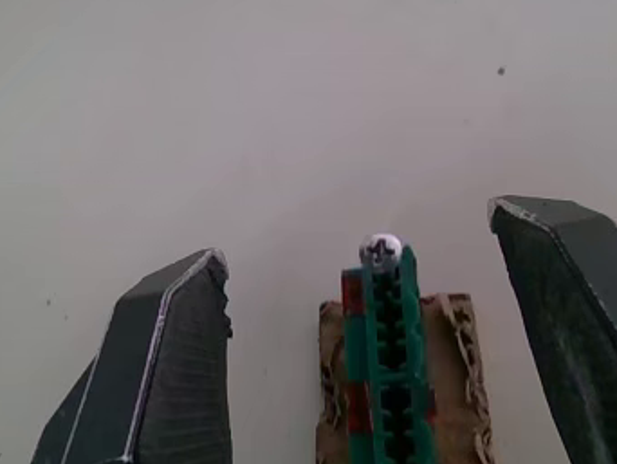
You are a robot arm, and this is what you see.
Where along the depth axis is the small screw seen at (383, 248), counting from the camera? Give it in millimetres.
102
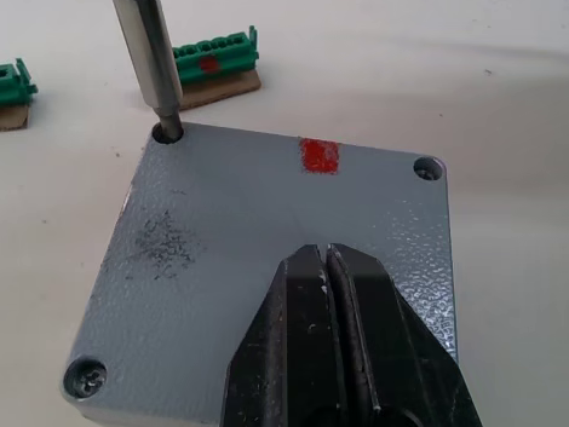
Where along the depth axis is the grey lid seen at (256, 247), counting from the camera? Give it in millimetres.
105
